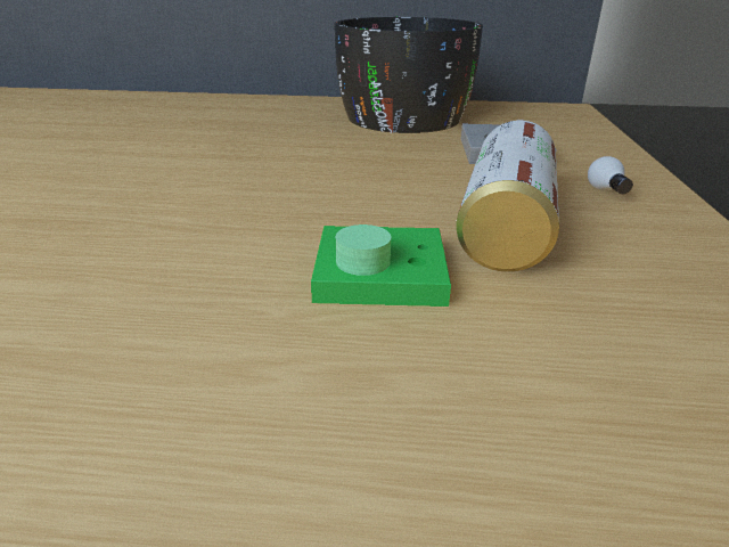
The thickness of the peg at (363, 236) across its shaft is 2.8 cm.
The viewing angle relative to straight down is 60°.
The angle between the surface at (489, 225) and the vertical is 0°.
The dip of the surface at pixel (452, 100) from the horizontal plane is 79°.
